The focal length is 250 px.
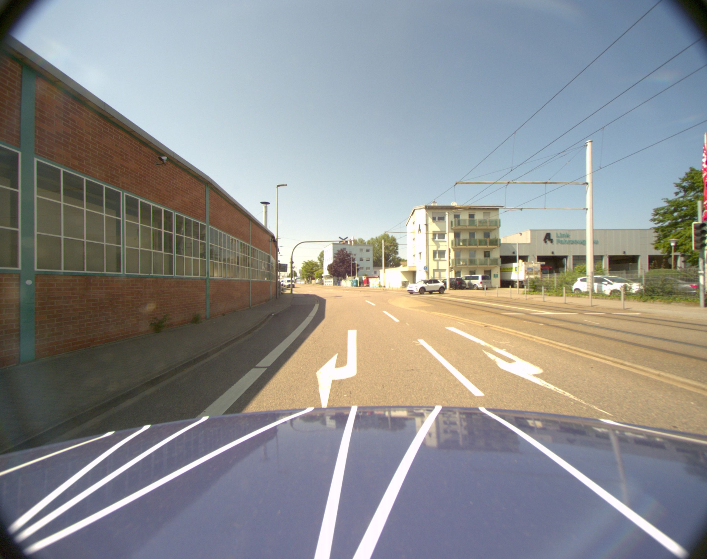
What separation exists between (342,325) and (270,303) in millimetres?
10578

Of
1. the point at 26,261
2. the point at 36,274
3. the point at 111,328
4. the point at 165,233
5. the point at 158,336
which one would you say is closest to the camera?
the point at 26,261

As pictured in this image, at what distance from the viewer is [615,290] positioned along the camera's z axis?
563 inches

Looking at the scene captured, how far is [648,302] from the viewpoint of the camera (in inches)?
477

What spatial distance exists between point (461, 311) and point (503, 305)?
3892 mm

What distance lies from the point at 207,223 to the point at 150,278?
2762mm

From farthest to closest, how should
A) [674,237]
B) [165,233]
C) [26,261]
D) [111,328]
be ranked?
1. [674,237]
2. [165,233]
3. [111,328]
4. [26,261]

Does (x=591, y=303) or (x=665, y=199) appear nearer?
(x=591, y=303)

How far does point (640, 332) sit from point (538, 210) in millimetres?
10774

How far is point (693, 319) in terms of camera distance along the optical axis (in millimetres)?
8803

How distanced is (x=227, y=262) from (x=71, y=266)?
6587 millimetres

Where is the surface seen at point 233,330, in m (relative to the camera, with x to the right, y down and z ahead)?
(-4.01, 1.60, 8.21)

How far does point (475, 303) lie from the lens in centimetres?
1572

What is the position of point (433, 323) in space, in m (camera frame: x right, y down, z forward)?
(2.96, 1.55, 9.39)

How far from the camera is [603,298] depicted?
14235 mm

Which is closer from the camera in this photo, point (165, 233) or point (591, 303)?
point (165, 233)

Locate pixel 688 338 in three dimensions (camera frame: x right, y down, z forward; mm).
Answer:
(8159, 1375, 6078)

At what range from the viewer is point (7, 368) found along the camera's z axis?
3.95m

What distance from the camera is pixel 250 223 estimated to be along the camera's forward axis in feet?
47.0

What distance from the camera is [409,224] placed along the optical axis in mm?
44437

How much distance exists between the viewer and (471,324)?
345 inches

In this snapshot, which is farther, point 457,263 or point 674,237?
point 457,263

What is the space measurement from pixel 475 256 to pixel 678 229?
18.3 meters
